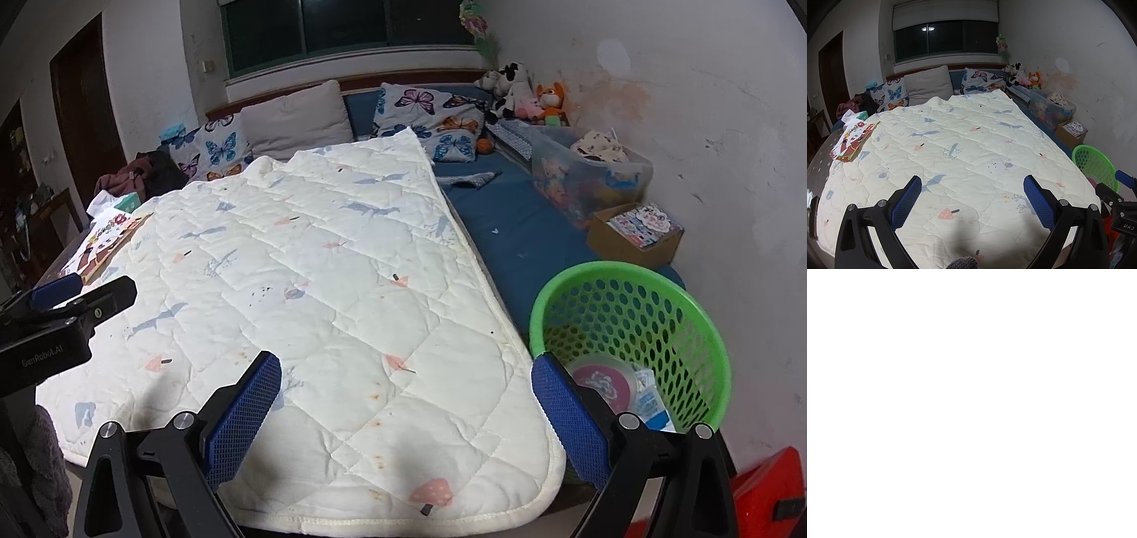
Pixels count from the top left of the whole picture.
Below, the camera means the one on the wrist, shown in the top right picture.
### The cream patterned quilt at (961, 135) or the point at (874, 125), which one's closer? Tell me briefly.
That would be the cream patterned quilt at (961, 135).

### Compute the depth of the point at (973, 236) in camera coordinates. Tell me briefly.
It's about 6.3 inches away.

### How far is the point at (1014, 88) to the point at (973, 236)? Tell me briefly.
My estimate is 66.1 inches.

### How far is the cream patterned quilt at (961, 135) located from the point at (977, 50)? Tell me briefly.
Roughly 95.0 inches.

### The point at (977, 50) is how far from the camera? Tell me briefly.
Somewhere near 80.2 inches.

